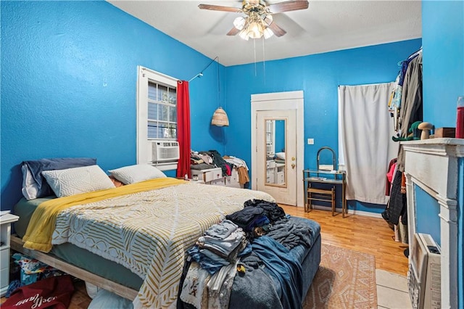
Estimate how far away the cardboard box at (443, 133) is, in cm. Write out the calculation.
Edges: (434, 132), (455, 132)
Physical span ≈ 11.7 cm
Span in pixels = 455 − 434 = 21 px
Focal length ≈ 230 px
Depth = focal length × physical span ÷ span in pixels = 230 × 11.7 ÷ 21 = 128.1 cm
